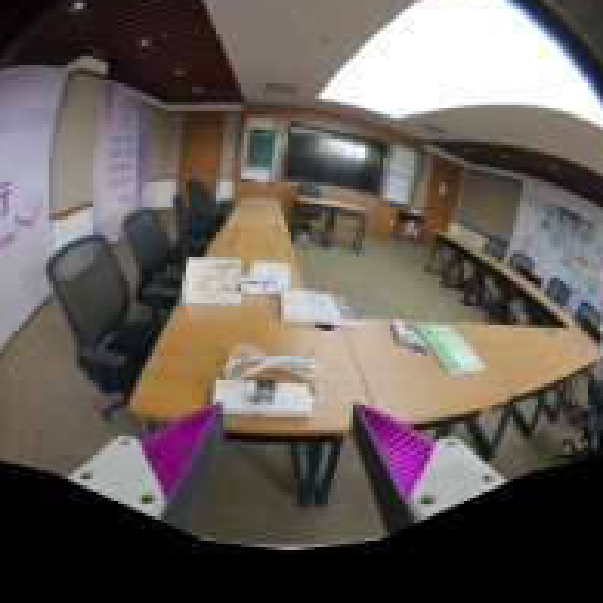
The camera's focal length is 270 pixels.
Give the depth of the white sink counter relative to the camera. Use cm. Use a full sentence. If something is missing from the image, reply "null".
null
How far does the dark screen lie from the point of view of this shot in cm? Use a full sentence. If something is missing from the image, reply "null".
The camera is separated from the dark screen by 531 centimeters.
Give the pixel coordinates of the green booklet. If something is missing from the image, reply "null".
440,344
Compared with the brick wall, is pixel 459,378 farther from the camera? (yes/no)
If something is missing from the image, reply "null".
null
